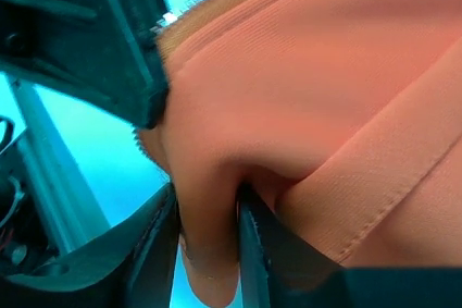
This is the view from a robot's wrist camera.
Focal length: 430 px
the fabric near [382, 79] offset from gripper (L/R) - Right by 5.6 cm
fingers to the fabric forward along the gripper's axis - 2.1 cm
